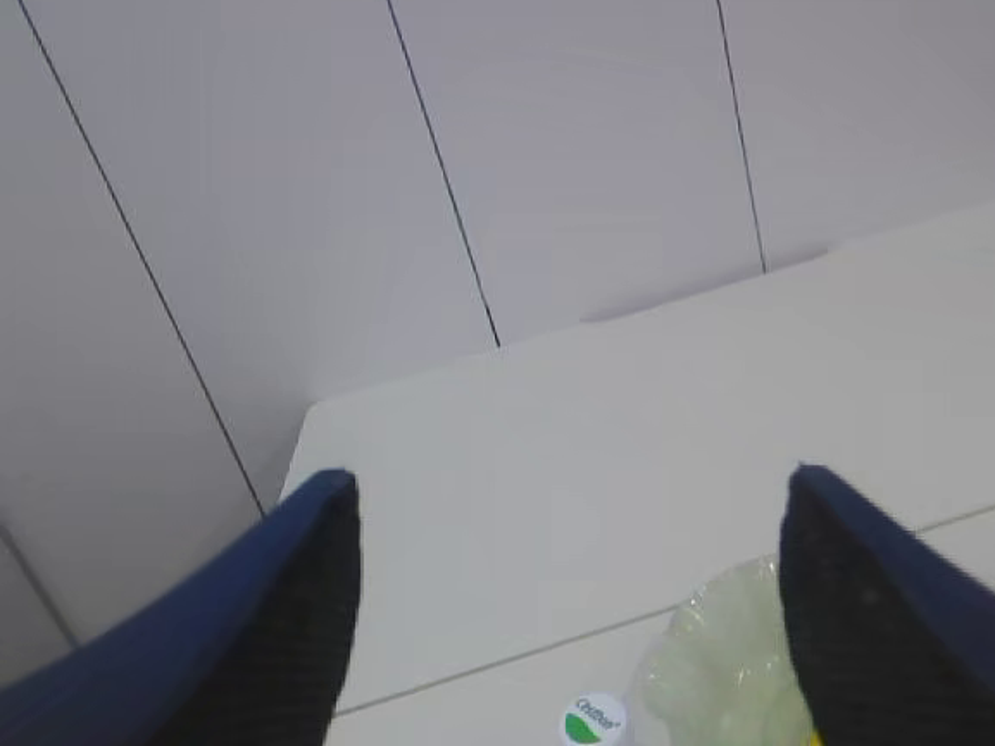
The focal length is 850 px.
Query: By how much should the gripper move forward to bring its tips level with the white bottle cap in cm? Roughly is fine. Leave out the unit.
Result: 17
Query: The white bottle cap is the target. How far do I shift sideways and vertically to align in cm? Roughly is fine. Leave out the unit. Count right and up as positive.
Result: (1, -22)
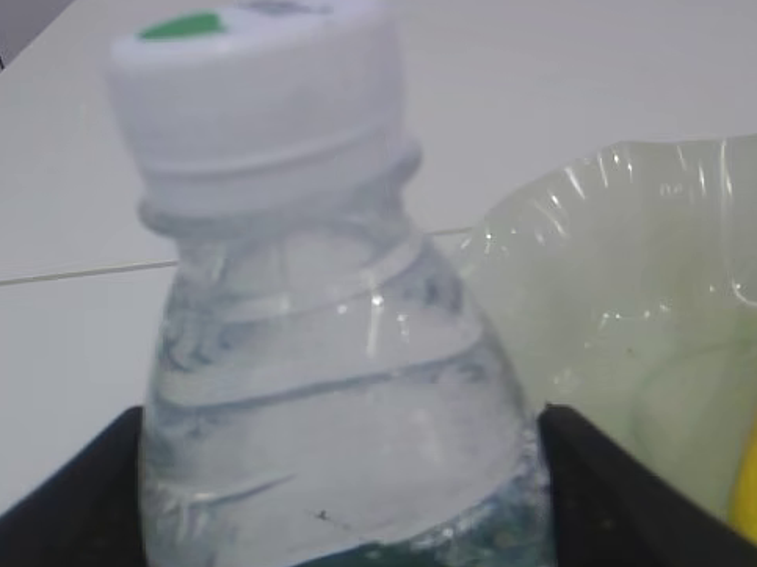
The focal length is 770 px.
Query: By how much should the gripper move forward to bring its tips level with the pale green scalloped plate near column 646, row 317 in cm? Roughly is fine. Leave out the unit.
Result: 17
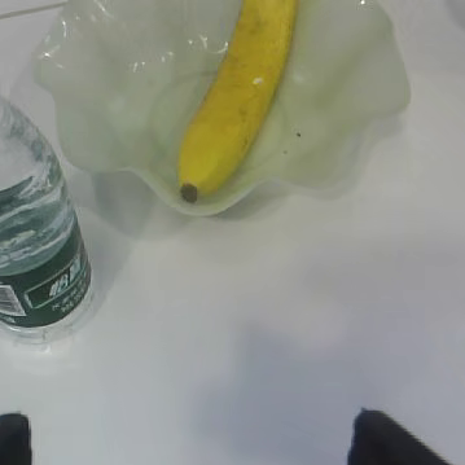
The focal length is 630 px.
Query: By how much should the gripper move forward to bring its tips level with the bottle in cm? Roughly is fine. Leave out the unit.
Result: 14
